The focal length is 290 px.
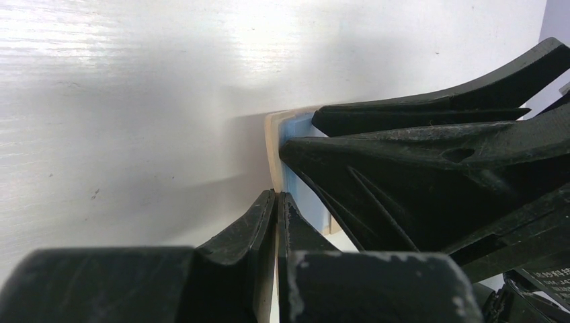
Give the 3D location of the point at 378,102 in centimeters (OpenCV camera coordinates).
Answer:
(5.1, -3.6, 16.6)

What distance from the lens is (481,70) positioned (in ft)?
1.228

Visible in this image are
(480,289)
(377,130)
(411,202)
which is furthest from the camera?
(480,289)

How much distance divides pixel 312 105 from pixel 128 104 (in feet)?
0.391

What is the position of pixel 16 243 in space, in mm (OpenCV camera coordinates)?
(-118, 34, 125)

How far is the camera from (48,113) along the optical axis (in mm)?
122

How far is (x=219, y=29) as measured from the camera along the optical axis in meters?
0.159

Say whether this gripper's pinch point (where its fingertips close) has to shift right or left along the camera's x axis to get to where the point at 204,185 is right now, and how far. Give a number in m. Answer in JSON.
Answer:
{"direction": "left", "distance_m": 0.046}

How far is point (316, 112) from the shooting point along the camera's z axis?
0.180 m

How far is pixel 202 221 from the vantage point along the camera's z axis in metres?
0.177

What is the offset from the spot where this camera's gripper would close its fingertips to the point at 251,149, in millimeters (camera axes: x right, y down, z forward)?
(-19, -27, 38)

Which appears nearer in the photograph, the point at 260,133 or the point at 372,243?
the point at 372,243

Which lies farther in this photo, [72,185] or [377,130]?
[377,130]

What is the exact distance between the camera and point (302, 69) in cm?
19.9

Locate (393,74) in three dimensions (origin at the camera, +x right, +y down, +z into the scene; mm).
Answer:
(94, -82, 262)

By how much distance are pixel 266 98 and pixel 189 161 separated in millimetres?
63

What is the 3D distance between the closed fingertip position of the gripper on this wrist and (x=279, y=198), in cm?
1.6

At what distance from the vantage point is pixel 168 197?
0.528 feet

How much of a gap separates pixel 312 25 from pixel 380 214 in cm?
13.7

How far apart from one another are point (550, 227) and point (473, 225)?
2.2 cm

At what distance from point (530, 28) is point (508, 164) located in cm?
52.4

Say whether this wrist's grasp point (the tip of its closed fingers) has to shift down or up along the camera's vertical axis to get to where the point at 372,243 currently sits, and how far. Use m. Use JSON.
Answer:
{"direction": "down", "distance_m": 0.020}

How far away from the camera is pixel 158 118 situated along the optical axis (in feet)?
0.491

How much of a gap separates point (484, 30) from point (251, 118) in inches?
13.69

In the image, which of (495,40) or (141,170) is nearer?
(141,170)

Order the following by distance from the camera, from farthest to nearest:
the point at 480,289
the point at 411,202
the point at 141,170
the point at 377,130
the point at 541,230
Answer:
the point at 480,289, the point at 377,130, the point at 141,170, the point at 411,202, the point at 541,230

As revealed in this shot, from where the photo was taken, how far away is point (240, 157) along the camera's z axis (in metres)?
0.184
